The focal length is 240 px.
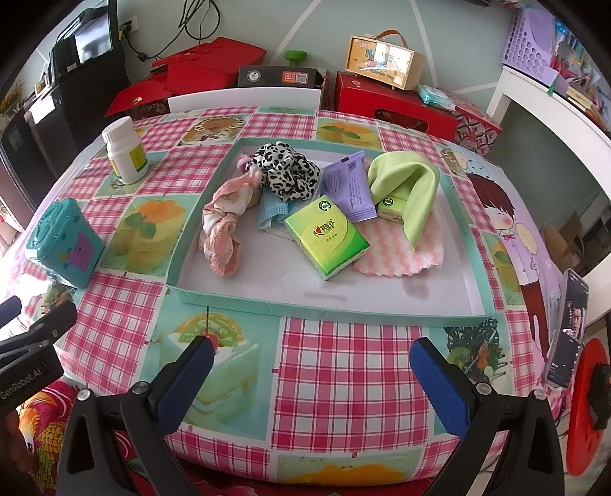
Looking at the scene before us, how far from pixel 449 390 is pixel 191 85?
70.7 cm

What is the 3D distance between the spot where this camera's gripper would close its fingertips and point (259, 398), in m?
0.075

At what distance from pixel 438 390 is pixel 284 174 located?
0.205 m

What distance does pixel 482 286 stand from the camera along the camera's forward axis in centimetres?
19.4

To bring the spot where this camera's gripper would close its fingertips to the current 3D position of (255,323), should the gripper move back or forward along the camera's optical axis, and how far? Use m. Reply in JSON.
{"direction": "forward", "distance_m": 0.057}

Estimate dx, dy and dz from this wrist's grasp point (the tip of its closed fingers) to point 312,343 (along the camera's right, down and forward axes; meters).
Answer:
(0.001, 0.023, 0.052)

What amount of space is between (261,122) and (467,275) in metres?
0.414

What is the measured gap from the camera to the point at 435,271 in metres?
0.222

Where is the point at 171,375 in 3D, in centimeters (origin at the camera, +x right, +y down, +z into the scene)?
(-5.1, 3.9, 6.9)

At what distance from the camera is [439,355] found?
3.27 inches

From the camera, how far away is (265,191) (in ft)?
0.775

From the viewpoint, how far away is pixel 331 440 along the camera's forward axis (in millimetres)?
138

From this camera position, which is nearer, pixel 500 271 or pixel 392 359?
pixel 392 359

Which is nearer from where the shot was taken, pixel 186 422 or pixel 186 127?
pixel 186 422

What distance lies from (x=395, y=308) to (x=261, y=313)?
0.382 ft

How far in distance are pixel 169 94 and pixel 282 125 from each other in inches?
15.81

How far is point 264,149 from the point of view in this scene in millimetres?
218

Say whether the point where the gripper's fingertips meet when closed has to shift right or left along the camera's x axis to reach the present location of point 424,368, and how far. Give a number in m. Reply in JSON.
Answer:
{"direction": "right", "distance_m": 0.048}

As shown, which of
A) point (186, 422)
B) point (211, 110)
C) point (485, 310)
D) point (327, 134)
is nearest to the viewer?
point (186, 422)

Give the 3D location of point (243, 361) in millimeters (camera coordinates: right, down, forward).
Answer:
(-52, 72, 168)

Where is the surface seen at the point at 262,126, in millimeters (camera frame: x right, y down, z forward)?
(-85, -259, 363)

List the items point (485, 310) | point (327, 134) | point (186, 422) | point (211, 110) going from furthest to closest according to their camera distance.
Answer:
point (211, 110) > point (327, 134) > point (485, 310) > point (186, 422)

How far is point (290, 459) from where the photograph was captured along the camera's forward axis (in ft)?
0.424

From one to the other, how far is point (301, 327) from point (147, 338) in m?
0.140

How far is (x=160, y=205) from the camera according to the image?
24.9 cm

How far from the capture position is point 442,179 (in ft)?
0.918

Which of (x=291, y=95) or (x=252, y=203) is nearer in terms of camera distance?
(x=252, y=203)
